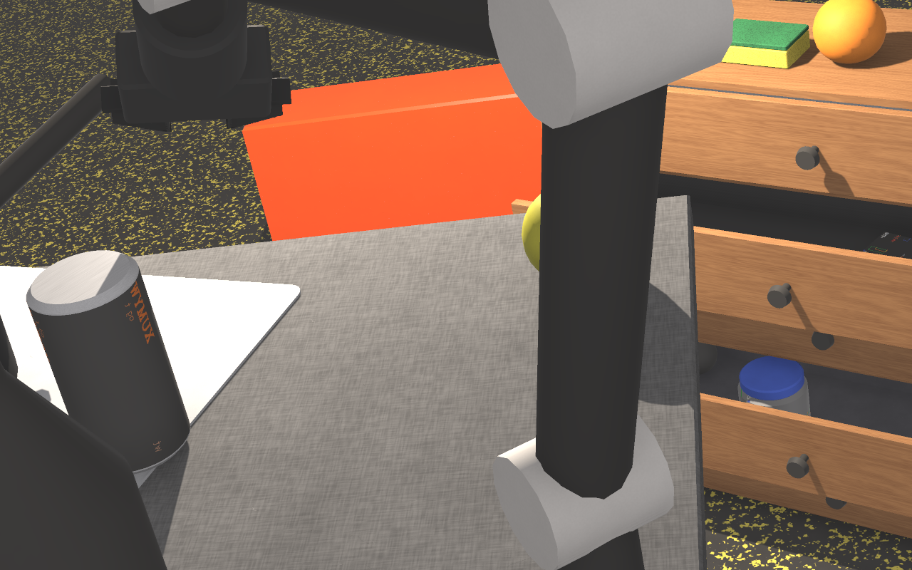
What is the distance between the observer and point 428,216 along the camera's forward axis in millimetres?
2597

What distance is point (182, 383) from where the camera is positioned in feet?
3.513

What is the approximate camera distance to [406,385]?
1.026m

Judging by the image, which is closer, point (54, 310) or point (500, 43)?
point (500, 43)

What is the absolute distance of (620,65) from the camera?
1.637ft

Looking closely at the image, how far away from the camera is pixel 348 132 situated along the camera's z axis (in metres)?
2.532

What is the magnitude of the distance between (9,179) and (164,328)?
0.490 ft

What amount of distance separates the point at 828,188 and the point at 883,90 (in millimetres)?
135

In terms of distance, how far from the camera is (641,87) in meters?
0.513

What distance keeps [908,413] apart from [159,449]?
4.602ft

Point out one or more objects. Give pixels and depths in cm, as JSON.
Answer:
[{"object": "can", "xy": [110, 355], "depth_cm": 94.9}]

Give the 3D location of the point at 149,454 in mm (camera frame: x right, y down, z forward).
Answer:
(-181, 100, 986)

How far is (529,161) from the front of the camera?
2527 mm

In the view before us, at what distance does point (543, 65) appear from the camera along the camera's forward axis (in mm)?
509

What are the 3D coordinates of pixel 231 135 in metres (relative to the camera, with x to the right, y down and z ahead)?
(-0.488, -0.327, 3.640)

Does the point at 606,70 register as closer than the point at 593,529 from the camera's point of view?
Yes

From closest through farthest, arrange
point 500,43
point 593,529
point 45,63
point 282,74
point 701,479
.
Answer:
point 500,43, point 593,529, point 701,479, point 282,74, point 45,63

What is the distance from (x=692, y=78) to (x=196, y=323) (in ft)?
3.281
